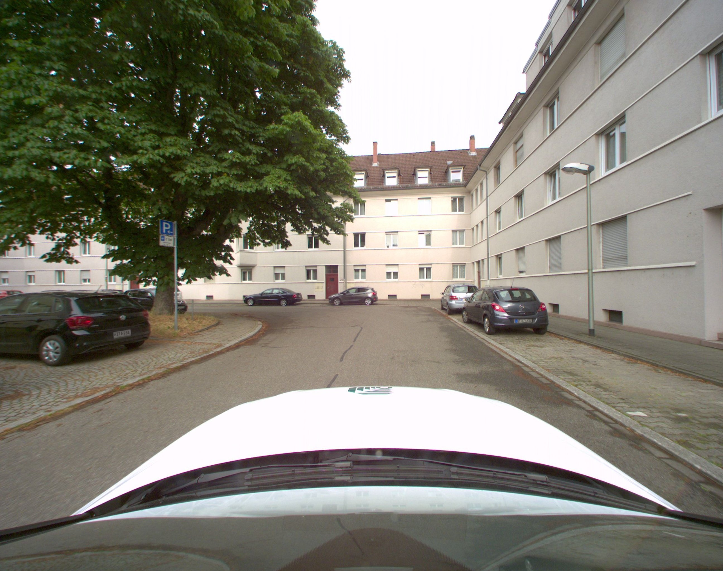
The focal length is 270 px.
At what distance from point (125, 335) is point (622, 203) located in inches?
533

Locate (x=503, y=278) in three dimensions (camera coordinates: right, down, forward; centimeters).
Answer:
(864, -36, 1710)

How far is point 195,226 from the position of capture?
11.1 meters

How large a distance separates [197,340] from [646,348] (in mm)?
10916

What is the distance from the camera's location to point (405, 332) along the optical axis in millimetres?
8650

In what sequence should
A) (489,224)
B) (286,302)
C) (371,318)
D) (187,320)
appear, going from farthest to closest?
1. (286,302)
2. (489,224)
3. (371,318)
4. (187,320)

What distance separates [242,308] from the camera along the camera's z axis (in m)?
19.3

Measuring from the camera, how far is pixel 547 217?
11971 mm

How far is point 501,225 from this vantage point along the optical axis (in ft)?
58.5

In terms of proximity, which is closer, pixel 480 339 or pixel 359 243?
pixel 480 339

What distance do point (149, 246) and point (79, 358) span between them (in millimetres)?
5369

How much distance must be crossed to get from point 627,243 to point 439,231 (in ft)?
56.6

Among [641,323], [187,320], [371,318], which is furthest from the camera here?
[371,318]

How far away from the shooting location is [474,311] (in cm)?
956

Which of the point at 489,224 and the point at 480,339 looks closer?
the point at 480,339

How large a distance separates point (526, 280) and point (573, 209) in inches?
183

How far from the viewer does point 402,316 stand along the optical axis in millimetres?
12818

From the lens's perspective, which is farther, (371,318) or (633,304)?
(371,318)

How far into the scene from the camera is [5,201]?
9.07m

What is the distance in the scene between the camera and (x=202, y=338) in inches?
313

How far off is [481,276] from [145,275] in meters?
20.7

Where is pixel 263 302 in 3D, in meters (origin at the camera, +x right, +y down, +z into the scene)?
(-8.52, 1.48, 22.28)

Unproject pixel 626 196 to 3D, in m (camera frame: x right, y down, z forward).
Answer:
(7.52, -2.49, 7.84)
